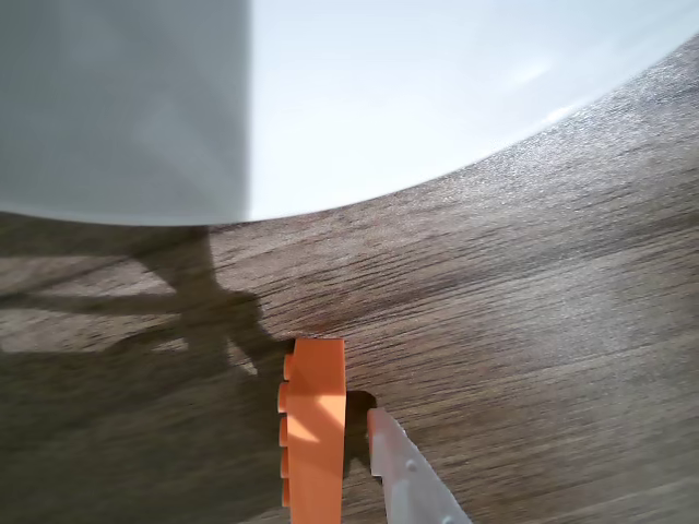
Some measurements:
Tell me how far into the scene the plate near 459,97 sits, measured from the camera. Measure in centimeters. 5.6 centimeters
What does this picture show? An orange studded toy brick is near the bottom of a close-up view of a wood-grain surface, with part of a round white dish at the top.
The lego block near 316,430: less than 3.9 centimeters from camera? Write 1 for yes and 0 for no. 0
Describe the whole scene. A wood-grain surface fills most of the view, with a smooth white dish partly visible along the top edge. An orange brick with studs along its left side is at the bottom, next to a pale piece with small bumps that looks like a gripper finger. Strong light casts dark shadows across the left side of the surface and the dish.
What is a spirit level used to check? Whether a surface is level or upright
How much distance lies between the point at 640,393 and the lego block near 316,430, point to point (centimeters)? 8.8 centimeters
